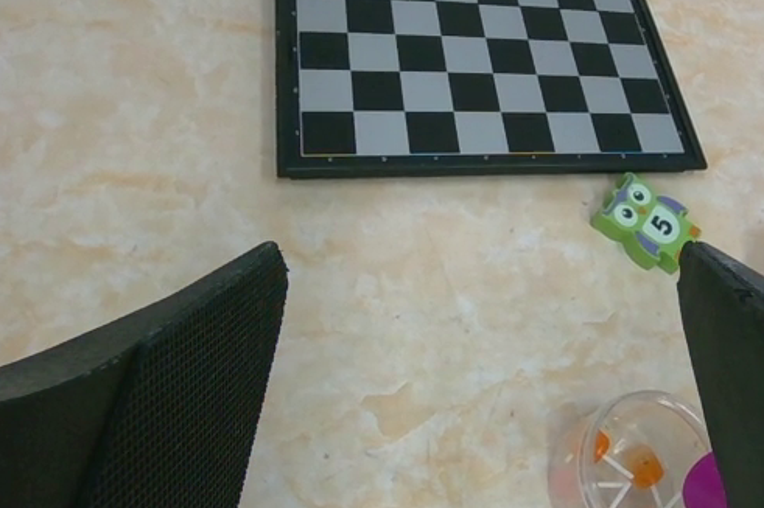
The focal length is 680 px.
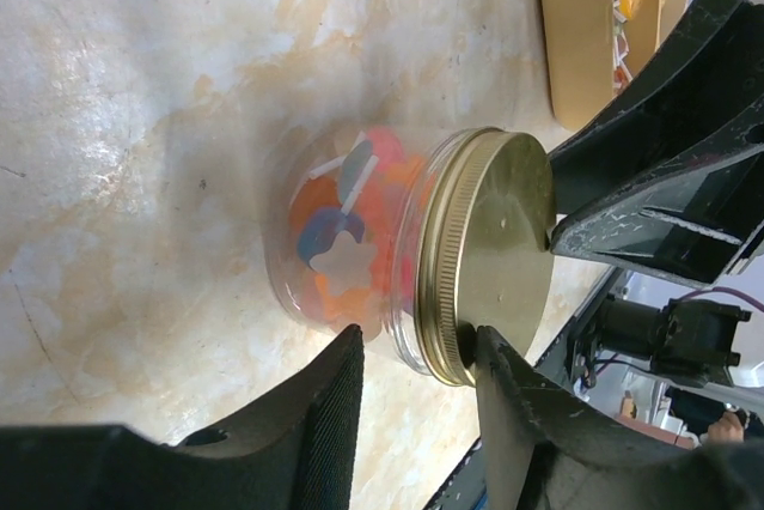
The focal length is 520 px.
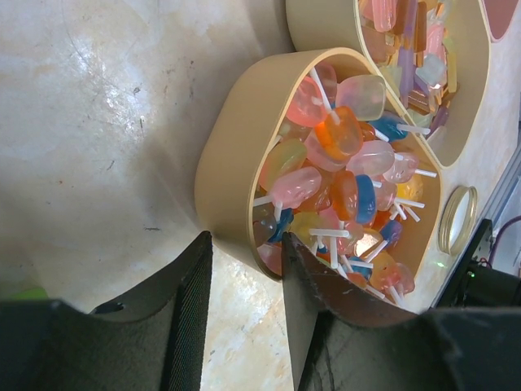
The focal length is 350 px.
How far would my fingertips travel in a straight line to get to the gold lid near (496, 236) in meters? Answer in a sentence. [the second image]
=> The gold lid near (496, 236) is 0.039 m away.
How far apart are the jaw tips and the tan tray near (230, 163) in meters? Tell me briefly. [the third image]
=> Approximately 0.036 m.
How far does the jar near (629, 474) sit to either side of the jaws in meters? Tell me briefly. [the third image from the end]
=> Best guess: 0.085 m right.
